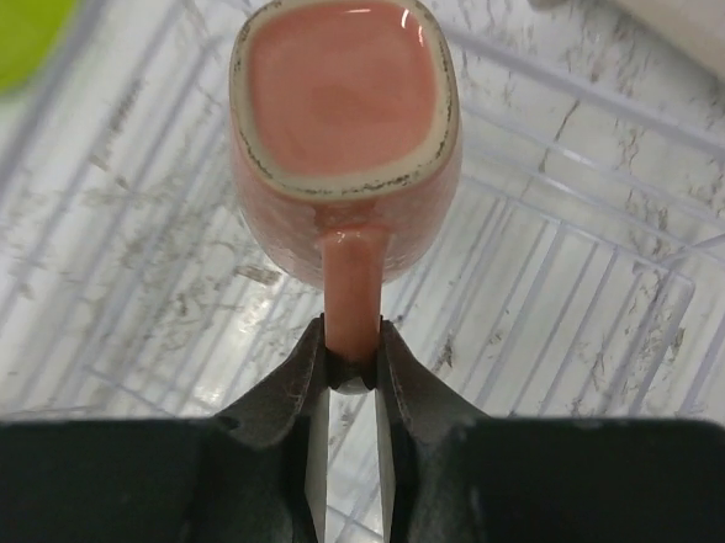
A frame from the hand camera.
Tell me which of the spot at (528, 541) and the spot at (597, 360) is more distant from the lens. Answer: the spot at (597, 360)
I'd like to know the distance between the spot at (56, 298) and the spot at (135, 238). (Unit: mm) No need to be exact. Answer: 62 millimeters
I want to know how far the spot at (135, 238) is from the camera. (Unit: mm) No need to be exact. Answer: 294 millimeters
